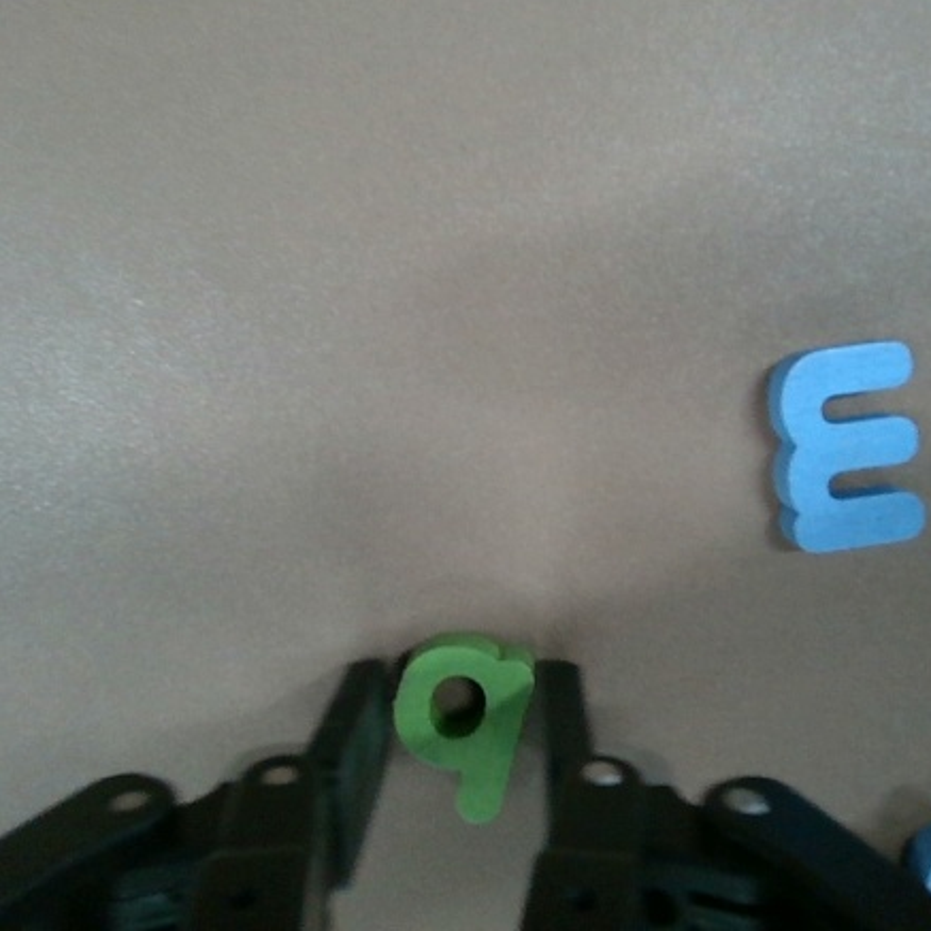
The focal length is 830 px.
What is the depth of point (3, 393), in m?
0.147
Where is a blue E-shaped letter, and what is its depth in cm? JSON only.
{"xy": [823, 520], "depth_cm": 14.6}
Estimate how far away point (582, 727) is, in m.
0.135
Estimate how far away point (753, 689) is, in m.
0.156
